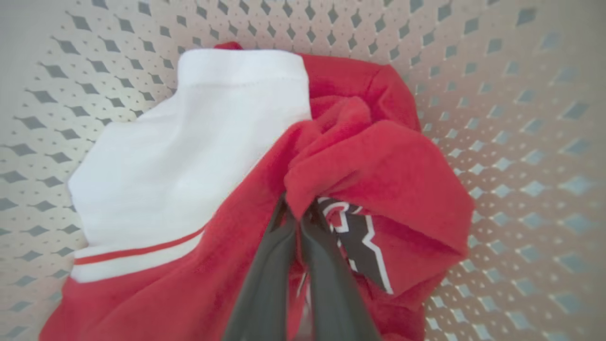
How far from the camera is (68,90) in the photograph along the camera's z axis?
0.335 feet

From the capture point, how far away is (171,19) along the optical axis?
99 millimetres

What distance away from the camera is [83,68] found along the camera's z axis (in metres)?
0.102

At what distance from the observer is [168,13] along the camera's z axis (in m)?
0.096

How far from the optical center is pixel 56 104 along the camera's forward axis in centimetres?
10.1

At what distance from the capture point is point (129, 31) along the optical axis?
0.327ft

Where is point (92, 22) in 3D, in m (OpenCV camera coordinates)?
(-0.087, -0.059, 0.091)

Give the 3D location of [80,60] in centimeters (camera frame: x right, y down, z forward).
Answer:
(-10.0, -4.7, 9.9)

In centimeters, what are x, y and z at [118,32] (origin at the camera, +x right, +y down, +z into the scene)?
(-8.1, -5.9, 9.8)

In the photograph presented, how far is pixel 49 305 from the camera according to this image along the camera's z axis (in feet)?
0.375

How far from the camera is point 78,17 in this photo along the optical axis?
3.44 inches

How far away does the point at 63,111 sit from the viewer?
0.342 ft
